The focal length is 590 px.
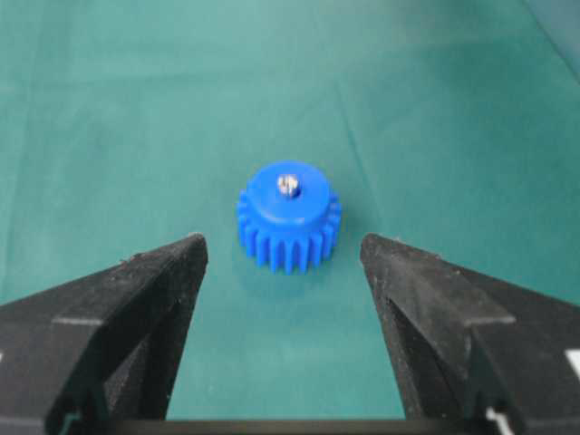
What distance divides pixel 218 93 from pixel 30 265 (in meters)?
0.193

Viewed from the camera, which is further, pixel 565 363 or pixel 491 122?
pixel 491 122

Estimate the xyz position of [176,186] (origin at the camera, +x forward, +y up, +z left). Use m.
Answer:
(0.408, 0.027, 0.076)

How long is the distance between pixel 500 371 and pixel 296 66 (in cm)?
43.8

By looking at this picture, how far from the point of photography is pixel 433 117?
45.6 cm

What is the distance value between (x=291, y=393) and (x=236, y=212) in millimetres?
129

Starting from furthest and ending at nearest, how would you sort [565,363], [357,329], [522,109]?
[522,109]
[357,329]
[565,363]

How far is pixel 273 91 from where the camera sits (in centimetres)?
46.6

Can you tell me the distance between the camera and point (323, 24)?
51.9 cm

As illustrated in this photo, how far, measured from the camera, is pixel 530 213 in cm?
40.4

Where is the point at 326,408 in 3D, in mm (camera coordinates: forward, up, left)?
(321, -99, -22)

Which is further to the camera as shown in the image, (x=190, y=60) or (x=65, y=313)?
(x=190, y=60)

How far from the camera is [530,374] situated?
0.073m

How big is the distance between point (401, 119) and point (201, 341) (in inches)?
9.11

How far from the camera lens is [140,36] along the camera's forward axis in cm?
50.2

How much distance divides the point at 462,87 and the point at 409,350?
0.392m

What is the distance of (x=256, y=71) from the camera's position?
1.575ft

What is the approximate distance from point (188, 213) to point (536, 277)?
0.750 feet

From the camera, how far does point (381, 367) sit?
336mm

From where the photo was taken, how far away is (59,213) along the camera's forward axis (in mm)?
391

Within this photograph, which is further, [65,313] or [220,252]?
[220,252]

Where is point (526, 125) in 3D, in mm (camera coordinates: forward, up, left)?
(454, 77, -186)

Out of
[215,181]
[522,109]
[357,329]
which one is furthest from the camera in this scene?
[522,109]
